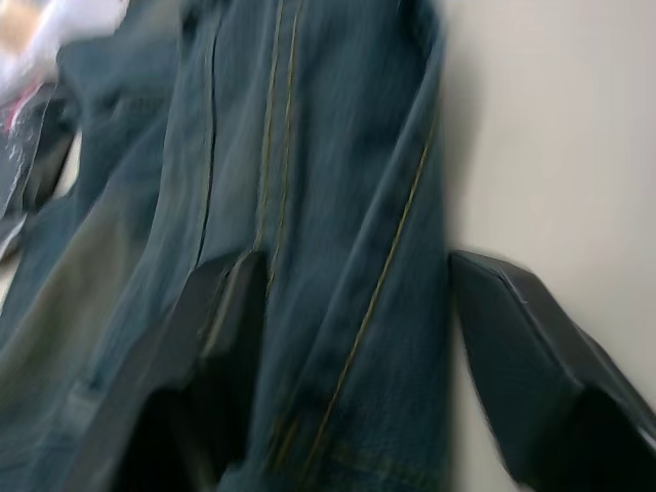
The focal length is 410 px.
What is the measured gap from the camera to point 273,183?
120 mm

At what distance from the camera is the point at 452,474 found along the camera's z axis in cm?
8.0

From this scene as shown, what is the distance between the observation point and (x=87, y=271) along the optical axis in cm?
18.1

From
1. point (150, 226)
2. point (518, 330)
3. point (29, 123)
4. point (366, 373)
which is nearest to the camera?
point (518, 330)

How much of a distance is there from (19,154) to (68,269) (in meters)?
0.158

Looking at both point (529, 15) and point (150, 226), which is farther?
point (150, 226)

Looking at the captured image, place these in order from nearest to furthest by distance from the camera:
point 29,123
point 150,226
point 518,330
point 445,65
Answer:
point 518,330 → point 445,65 → point 150,226 → point 29,123

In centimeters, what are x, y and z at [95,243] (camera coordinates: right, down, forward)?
(-10.4, -0.1, 18.4)

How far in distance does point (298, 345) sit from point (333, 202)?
38 mm

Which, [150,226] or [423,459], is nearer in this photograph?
[423,459]

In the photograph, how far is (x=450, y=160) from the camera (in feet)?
0.331

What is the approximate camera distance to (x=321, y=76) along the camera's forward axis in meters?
0.119

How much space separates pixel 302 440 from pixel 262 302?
0.102 feet

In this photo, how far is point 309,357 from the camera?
3.68 inches

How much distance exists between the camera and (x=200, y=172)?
150 mm

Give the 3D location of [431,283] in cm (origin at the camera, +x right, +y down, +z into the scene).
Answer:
(2.4, 0.9, 8.9)

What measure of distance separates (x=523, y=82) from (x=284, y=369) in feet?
0.305

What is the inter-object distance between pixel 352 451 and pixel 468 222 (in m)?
0.058

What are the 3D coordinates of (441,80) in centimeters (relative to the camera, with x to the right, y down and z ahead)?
(3.2, -4.4, 10.8)

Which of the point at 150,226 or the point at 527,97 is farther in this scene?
the point at 150,226

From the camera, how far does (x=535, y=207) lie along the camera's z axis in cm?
9.0

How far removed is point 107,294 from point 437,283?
0.474 ft

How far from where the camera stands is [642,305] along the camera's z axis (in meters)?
0.072
